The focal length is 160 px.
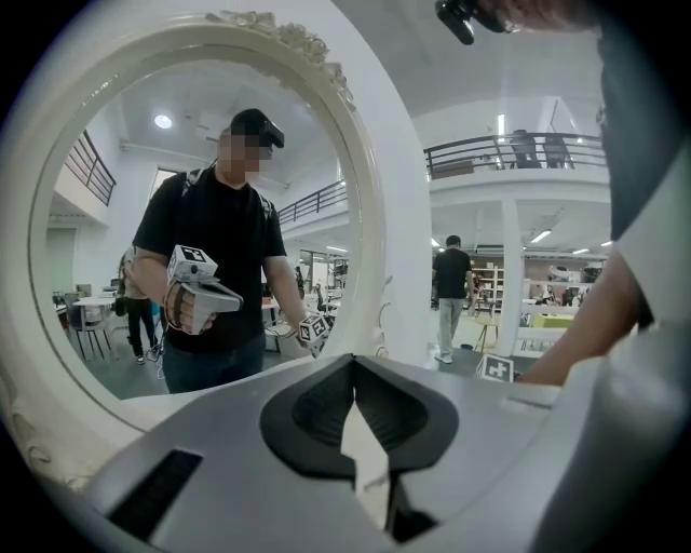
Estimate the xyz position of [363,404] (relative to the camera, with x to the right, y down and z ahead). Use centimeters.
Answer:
(1.0, 8.6, 9.2)

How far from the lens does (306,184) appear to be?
16.616ft

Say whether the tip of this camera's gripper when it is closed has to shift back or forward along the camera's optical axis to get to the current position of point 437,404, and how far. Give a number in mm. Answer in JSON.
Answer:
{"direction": "back", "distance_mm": 62}

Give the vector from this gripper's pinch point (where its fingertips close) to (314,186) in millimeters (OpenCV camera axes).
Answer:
(-1110, -2953, 4718)

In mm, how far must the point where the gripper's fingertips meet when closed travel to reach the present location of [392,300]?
302

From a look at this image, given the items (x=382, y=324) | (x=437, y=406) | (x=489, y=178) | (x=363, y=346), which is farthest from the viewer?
(x=489, y=178)

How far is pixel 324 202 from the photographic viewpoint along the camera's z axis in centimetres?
470.4

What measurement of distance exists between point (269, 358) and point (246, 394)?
2.568m

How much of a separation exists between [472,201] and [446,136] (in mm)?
1385

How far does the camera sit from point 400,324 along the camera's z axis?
1.500 ft

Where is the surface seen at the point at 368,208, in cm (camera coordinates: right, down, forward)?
(4.0, -13.6, 31.5)

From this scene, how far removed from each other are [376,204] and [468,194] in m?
2.970

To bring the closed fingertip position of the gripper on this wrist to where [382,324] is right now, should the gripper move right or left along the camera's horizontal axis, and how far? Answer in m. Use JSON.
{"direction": "right", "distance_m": 0.069}

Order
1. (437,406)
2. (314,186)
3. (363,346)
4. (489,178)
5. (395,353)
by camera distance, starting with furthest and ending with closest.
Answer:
(314,186)
(489,178)
(395,353)
(363,346)
(437,406)

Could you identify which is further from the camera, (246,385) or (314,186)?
(314,186)

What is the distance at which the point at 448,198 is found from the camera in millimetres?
2414

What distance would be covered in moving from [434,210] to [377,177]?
309.2cm

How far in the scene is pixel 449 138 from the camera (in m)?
2.226

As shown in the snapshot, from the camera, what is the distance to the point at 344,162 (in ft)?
0.986

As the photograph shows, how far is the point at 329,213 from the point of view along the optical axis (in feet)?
14.499

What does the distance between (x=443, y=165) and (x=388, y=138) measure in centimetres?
321.2

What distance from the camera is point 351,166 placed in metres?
0.299

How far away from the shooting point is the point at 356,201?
0.321 meters

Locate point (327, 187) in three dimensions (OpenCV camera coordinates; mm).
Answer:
(-635, -2660, 4523)

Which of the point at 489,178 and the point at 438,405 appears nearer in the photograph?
the point at 438,405

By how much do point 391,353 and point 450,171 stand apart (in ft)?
11.414

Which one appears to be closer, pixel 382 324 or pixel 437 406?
pixel 437 406
